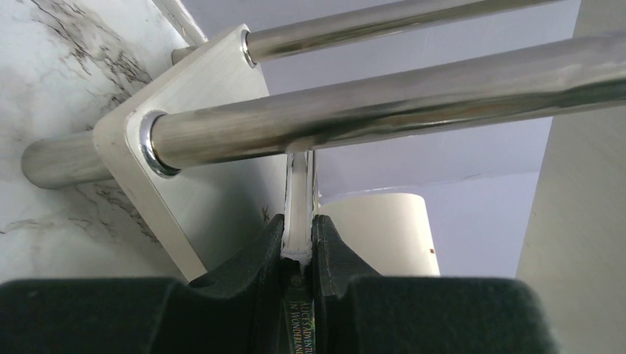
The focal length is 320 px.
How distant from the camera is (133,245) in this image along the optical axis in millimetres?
206

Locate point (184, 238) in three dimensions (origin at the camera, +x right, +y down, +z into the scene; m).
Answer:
(-0.064, 0.028, 0.154)

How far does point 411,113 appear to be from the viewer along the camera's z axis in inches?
4.61

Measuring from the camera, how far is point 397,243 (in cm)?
56.2

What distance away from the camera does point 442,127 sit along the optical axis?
122 millimetres

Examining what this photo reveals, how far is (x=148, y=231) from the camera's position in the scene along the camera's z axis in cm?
22.0

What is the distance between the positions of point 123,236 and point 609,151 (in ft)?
1.162

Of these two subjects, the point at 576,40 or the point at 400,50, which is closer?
the point at 576,40

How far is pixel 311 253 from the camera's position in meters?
0.109

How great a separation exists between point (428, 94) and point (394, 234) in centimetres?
48.1

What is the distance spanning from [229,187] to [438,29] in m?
0.310

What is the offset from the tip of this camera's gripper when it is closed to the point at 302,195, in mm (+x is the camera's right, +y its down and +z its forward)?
(2, -13, -20)

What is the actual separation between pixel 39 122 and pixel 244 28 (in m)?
0.170

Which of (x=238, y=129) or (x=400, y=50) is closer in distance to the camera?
(x=238, y=129)

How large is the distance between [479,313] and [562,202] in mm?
362

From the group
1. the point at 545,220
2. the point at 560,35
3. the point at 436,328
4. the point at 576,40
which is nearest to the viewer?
the point at 436,328

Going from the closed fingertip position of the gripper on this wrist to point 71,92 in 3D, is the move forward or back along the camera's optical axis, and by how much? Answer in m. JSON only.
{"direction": "forward", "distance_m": 0.026}

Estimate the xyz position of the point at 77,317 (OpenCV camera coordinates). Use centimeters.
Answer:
(-2.4, 1.4, 3.1)

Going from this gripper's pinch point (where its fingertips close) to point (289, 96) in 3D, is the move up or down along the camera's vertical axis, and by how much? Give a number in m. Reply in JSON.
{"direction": "up", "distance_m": 0.052}

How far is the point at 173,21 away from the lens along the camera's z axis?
0.287 meters

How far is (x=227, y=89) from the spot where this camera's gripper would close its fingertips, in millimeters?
122

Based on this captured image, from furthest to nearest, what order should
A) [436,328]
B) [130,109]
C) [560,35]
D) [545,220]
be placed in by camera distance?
1. [560,35]
2. [545,220]
3. [130,109]
4. [436,328]

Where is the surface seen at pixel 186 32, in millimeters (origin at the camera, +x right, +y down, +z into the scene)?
(-125, -144, 307)

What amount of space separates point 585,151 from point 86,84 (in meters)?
0.376

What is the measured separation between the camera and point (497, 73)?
4.32 inches

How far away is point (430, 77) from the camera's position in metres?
0.115

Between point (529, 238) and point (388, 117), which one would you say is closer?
point (388, 117)
